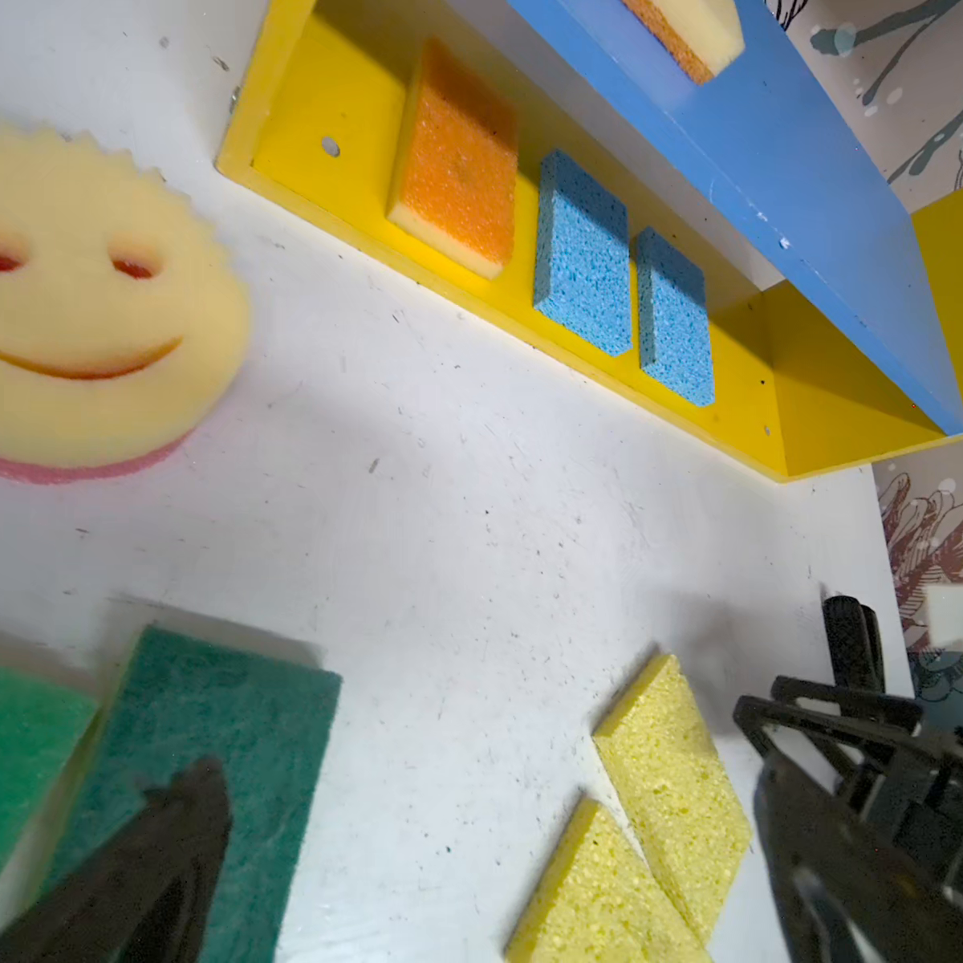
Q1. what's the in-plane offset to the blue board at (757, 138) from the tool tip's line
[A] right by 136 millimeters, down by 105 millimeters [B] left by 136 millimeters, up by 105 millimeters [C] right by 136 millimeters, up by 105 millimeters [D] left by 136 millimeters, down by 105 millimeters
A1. C

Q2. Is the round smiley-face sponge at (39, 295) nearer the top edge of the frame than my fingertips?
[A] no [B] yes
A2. B

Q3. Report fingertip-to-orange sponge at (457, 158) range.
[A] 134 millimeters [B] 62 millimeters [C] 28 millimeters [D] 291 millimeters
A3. D

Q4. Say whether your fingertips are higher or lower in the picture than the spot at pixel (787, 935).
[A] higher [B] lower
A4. A

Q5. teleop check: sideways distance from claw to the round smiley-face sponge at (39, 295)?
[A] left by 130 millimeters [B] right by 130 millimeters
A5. A

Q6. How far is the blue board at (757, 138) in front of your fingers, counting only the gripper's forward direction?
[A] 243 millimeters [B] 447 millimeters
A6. A

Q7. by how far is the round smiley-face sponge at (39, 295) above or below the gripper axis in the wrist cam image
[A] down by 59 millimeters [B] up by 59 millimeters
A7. B

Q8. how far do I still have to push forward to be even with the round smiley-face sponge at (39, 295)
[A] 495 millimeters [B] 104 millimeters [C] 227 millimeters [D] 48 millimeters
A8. B

